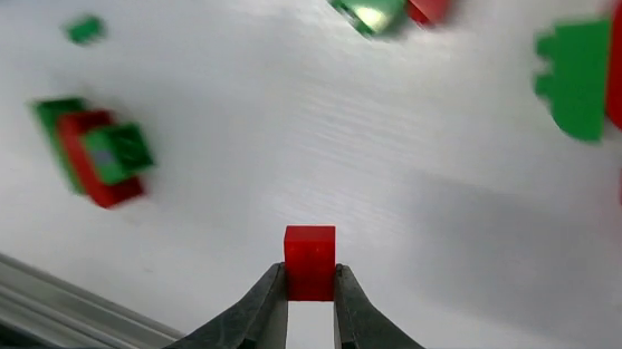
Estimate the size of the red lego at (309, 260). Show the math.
True size ≈ 2.4 cm
Edges: (309, 226), (309, 300)
Size in the image = 300 - 226 = 74 px
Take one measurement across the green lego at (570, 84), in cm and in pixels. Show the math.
True size ≈ 4.2 cm
Edges: (567, 134), (574, 23)
Size in the image = √((574 - 567)² + (134 - 23)²) = 111 px
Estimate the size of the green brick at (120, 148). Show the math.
True size ≈ 3.4 cm
Edges: (93, 162), (142, 138)
Size in the image = √((142 - 93)² + (162 - 138)²) = 55 px
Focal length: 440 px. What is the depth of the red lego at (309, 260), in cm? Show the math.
Distance from the camera = focal length × true size / size in the image = 440 × 2.4 / 74 = 14.3 cm
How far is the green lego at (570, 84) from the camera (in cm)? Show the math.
Distance from the camera = focal length × true size / size in the image = 440 × 4.2 / 111 = 16.6 cm
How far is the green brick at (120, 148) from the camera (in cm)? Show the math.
Distance from the camera = focal length × true size / size in the image = 440 × 3.4 / 55 = 27.2 cm
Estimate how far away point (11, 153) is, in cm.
34.0
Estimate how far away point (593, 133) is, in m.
0.17
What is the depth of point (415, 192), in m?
0.24
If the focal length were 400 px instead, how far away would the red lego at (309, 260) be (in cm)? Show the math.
Distance from the camera = focal length × true size / size in the image = 400 × 2.4 / 74 = 13.0 cm
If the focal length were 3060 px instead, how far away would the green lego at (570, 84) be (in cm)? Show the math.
Distance from the camera = focal length × true size / size in the image = 3060 × 4.2 / 111 = 115.8 cm
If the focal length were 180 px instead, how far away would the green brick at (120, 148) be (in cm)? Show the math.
Distance from the camera = focal length × true size / size in the image = 180 × 3.4 / 55 = 11.1 cm
